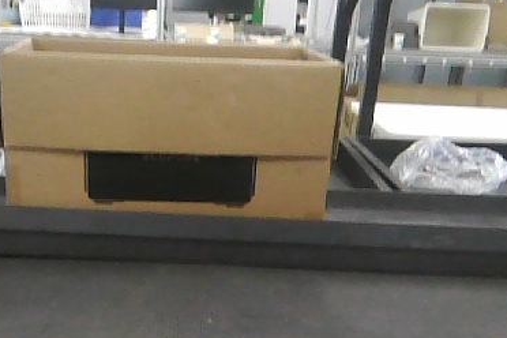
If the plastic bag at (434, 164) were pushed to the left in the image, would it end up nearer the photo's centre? Yes.
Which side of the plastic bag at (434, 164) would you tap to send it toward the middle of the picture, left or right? Right.
